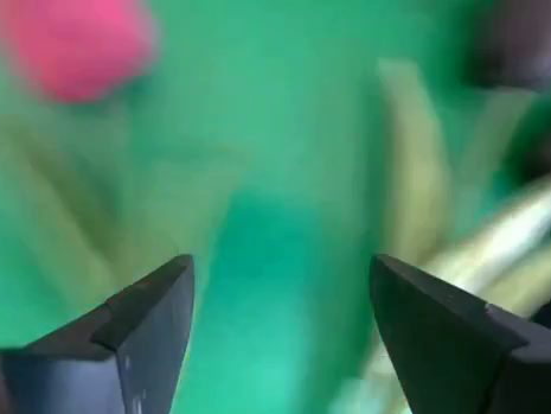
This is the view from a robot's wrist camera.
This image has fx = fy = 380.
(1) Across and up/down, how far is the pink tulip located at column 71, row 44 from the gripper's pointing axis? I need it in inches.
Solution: 2.4 in left, then 2.5 in up
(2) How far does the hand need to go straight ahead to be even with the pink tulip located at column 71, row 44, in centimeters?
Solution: 2.3 cm
